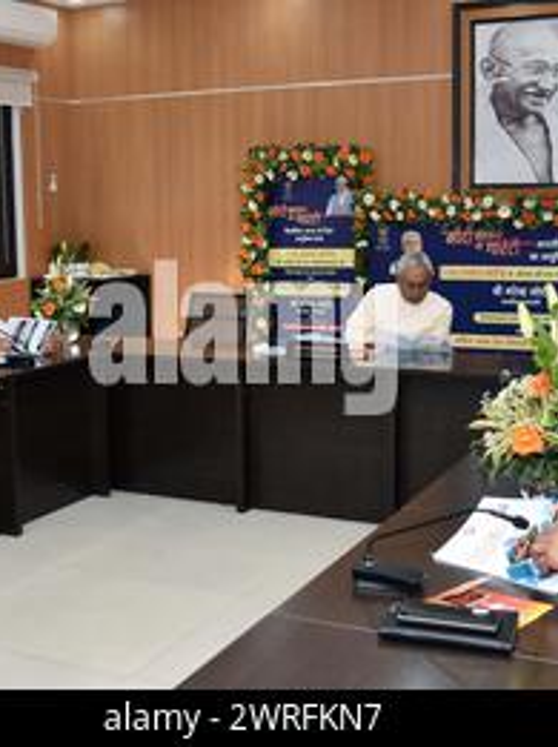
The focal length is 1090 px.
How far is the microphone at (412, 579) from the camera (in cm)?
235.5
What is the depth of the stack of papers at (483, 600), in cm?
224.8
